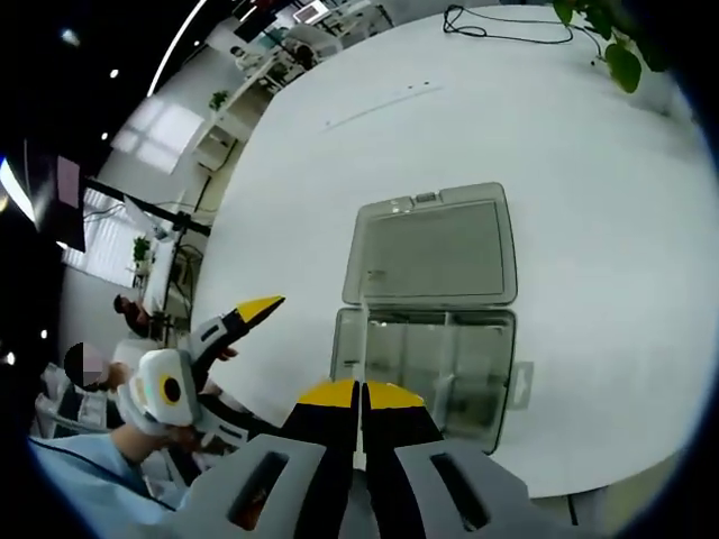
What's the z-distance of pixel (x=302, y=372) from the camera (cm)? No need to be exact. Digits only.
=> 29
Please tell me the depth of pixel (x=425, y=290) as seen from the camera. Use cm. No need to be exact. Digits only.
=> 21
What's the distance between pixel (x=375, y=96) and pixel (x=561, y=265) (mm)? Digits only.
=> 447
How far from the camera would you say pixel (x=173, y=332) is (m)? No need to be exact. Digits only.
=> 2.59
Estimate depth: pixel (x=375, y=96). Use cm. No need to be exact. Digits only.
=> 38
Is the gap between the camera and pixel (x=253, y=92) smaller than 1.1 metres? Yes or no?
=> No.
